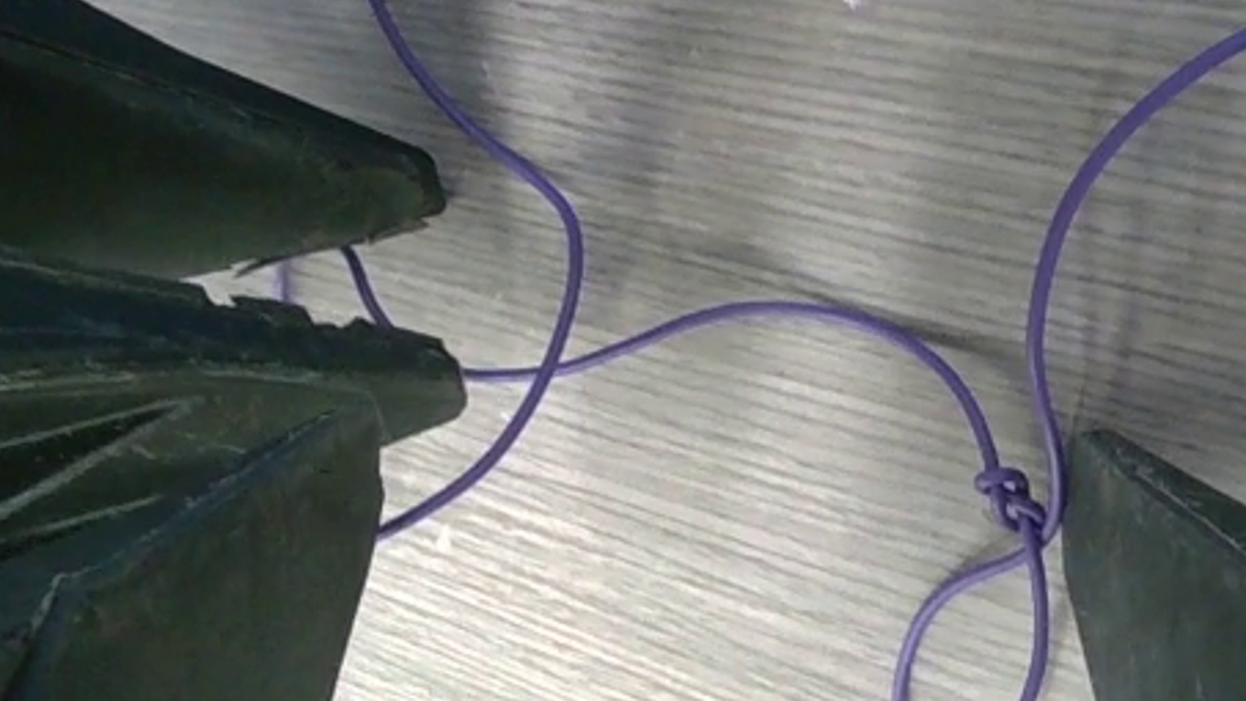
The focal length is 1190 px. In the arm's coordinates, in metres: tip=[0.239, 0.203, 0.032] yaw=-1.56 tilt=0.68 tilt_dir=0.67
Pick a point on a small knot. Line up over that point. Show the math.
Small knot: pixel (999, 482)
Spot straight below the gripper: (783, 384)
Offset right in the image ≈ 0.032 m
Offset up in the image ≈ -0.007 m
Image right, in the arm's axes = (cos(yaw), sin(yaw)) = (cos(-1.56), sin(-1.56)) = (0.011, -1.000)
Image up, in the arm's axes = (-sin(yaw), cos(yaw)) = (1.000, 0.011)
Move = offset right × image right + offset up × image up = 0.032 × (0.011, -1.000) + (-0.007) × (1.000, 0.011) = (-0.007, -0.032) m
Target = tip + move = (0.239, 0.203) + (-0.007, -0.032) = (0.232, 0.171) m
Distance to move = √((-0.007)² + (-0.032)²) = 0.033 m
Lined up before moving (within 0.02 m)? 0.033 ≥ 0.02, so no
